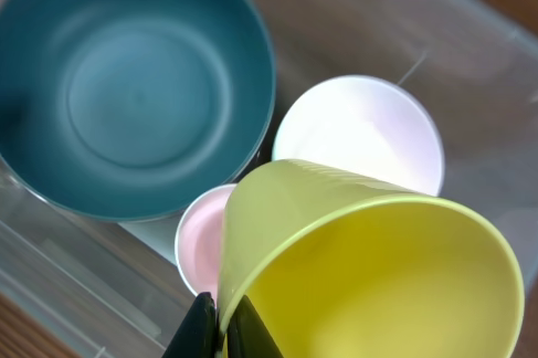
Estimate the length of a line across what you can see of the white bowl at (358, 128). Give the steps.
Physical size ≈ 11.1 cm
Opposite edges: (288, 110), (441, 145)
Size in the image = √((441 − 288)² + (145 − 110)²) = 157 px
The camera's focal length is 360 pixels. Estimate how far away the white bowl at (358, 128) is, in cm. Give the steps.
Distance = focal length × physical size / size in the image = 360 × 11.1 / 157 = 25.5 cm
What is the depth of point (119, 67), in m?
0.296
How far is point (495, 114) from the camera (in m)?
0.249
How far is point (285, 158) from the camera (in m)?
0.234
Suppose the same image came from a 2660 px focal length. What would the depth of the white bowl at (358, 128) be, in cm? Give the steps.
Distance = focal length × physical size / size in the image = 2660 × 11.1 / 157 = 188.1 cm
